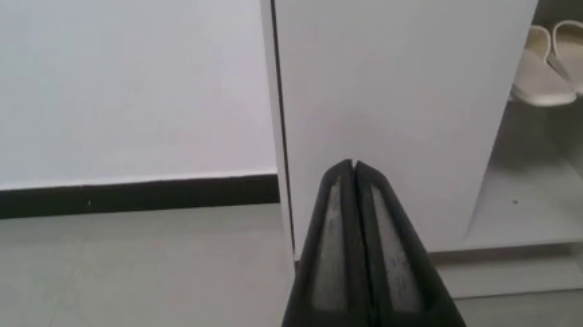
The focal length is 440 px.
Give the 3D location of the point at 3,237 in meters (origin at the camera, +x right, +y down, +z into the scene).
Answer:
(-0.478, 0.124, 0.739)

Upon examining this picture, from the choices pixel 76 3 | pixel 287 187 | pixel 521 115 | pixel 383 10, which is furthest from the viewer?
pixel 521 115

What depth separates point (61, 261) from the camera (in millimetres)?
699

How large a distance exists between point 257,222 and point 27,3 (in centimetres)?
43.3

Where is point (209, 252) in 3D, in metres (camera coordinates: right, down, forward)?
(-0.131, 0.142, 0.695)

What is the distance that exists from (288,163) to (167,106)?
0.30m

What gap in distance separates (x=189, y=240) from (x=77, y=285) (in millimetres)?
176

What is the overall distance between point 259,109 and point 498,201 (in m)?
0.37

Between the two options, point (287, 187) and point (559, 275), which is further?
point (559, 275)

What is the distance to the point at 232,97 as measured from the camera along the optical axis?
25.79 inches

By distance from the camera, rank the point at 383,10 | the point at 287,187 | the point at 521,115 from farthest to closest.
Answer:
1. the point at 521,115
2. the point at 287,187
3. the point at 383,10

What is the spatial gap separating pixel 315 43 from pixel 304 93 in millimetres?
45

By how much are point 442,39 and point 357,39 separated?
0.231 ft

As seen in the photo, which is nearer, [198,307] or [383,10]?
[383,10]

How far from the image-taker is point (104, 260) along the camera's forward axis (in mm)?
697

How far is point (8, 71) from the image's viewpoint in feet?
2.05

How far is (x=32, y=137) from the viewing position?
2.259 feet

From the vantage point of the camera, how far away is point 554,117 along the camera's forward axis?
668 mm

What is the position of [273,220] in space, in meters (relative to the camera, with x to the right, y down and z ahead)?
(-0.030, 0.096, 0.738)

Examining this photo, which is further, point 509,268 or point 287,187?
point 509,268

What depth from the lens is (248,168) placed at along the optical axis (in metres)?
0.73

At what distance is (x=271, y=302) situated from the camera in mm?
628

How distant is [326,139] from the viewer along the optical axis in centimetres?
41.5
